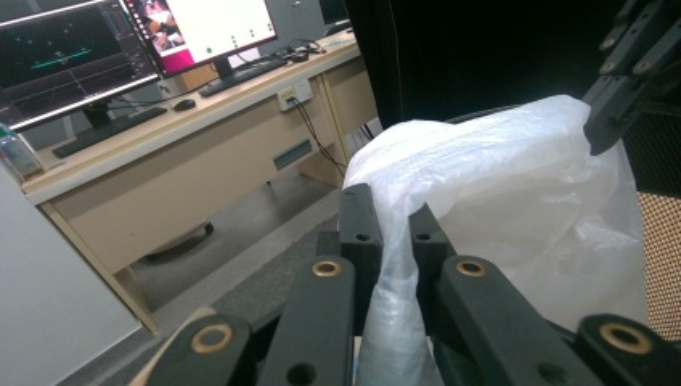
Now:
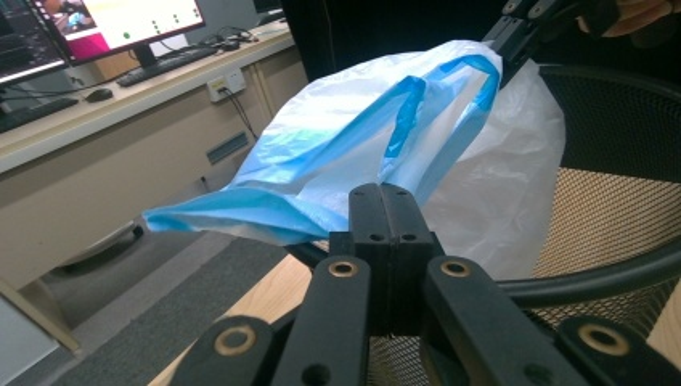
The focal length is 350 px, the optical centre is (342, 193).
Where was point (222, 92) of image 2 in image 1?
[290, 102]
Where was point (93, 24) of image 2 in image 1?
[183, 41]
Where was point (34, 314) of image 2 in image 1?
[124, 296]
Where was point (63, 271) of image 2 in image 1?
[147, 259]
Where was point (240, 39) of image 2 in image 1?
[308, 50]
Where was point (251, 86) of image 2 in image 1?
[317, 95]
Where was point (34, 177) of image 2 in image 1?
[130, 177]
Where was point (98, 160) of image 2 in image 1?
[181, 163]
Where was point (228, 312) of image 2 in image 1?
hidden
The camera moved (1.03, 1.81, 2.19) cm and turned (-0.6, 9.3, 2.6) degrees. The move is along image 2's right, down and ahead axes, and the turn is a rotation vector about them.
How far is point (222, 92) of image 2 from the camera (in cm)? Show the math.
In image 1: (290, 102)
Lens distortion: small
Without the rotation = (290, 102) rotated by (0.6, -9.3, -2.6) degrees = (225, 98)
Shift in y = 98 − 92 = 6 px, too small to triangulate
Estimated depth ≈ 147.1 cm
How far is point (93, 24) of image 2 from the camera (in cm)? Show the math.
In image 1: (183, 41)
Lens distortion: small
Without the rotation = (183, 41) rotated by (0.6, -9.3, -2.6) degrees = (99, 31)
Shift in y = 31 − 24 = 7 px, too small to triangulate
Estimated depth ≈ 138.7 cm
